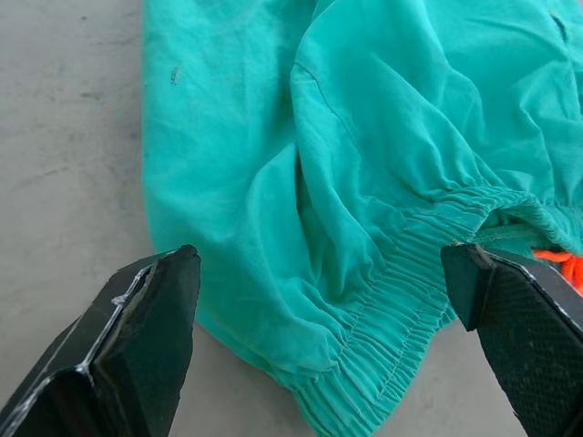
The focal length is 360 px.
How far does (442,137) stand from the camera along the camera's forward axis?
0.14 m

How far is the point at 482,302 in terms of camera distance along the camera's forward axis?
0.275 ft

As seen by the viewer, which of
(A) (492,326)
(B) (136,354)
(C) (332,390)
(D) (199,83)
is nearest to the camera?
(B) (136,354)

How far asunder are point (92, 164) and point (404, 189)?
4.96 inches

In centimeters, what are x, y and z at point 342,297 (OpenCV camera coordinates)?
(1.7, 2.7, 12.1)

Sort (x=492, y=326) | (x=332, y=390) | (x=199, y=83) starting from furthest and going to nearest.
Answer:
(x=199, y=83)
(x=332, y=390)
(x=492, y=326)

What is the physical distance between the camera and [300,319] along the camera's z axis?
105 millimetres

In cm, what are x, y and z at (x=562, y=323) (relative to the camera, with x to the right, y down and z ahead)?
(4.7, 1.9, 6.1)

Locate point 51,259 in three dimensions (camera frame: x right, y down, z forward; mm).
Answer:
(-85, 15, 125)

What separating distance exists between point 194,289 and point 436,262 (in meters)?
0.08

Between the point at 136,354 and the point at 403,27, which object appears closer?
the point at 136,354

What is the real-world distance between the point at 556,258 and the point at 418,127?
0.09 m

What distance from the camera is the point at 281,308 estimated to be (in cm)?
10.5

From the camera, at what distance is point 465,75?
0.553 ft

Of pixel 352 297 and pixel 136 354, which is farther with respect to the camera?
pixel 352 297

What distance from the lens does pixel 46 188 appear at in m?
0.14

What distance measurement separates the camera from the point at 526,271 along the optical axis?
0.238 ft

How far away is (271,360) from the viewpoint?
4.12 inches

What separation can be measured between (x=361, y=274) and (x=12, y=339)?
11.5cm

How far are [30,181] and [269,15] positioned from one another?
12.4 cm

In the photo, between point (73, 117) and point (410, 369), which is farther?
point (73, 117)

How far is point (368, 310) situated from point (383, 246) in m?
0.03

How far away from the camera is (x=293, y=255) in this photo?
11.8 centimetres
